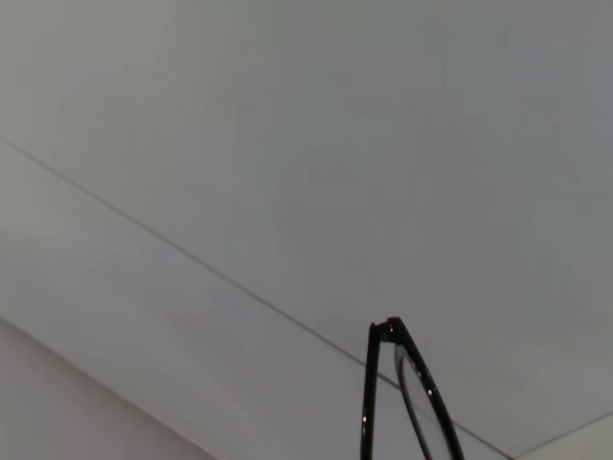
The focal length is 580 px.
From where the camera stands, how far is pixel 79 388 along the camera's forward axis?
0.781 meters

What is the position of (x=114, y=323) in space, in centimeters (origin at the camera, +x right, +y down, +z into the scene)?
(-22.9, 10.6, 67.4)

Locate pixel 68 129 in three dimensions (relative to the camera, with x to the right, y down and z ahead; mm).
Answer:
(-200, -84, 479)

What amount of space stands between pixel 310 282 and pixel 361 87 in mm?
191

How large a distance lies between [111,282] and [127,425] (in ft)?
0.875

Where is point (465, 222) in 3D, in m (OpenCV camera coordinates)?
(0.098, -0.006, 0.372)

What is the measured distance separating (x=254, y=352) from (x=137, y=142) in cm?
24.9

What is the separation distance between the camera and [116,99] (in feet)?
1.422

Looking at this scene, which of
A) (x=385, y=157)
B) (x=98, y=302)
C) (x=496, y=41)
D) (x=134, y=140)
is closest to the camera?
(x=496, y=41)

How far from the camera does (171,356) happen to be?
670mm

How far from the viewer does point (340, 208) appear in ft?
1.341

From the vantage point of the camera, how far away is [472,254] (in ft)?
1.275

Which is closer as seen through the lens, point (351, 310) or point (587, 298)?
point (587, 298)

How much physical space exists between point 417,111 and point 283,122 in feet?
0.299

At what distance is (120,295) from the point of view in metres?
0.624

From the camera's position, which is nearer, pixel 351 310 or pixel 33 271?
pixel 351 310

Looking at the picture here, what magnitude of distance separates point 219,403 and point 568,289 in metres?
0.455

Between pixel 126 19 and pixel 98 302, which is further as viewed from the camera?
pixel 98 302

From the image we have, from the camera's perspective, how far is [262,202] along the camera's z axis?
17.27 inches

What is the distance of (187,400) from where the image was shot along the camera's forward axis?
2.399ft

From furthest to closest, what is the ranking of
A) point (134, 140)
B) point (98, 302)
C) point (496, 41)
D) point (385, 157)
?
point (98, 302)
point (134, 140)
point (385, 157)
point (496, 41)

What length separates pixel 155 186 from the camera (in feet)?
1.570

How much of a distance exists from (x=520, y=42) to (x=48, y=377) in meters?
0.720
